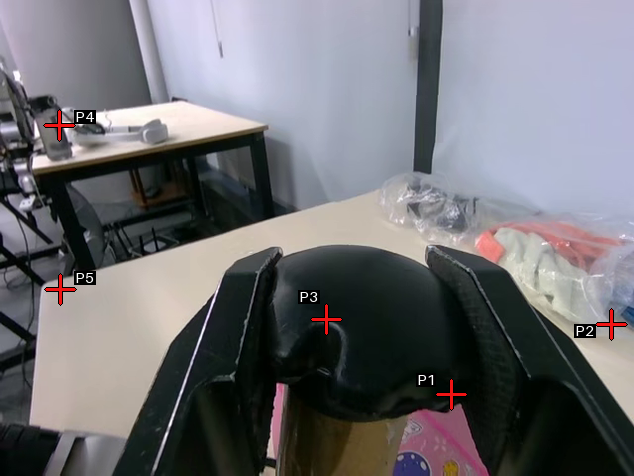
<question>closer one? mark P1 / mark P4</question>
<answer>mark P1</answer>
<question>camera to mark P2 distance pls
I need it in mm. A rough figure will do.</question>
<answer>around 492 millimeters</answer>
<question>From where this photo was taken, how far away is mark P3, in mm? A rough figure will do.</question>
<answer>around 67 millimeters</answer>
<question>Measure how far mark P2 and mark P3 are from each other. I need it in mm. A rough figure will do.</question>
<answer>around 579 millimeters</answer>
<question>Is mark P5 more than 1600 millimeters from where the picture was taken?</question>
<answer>no</answer>
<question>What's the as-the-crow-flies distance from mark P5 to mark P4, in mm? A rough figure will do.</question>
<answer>around 916 millimeters</answer>
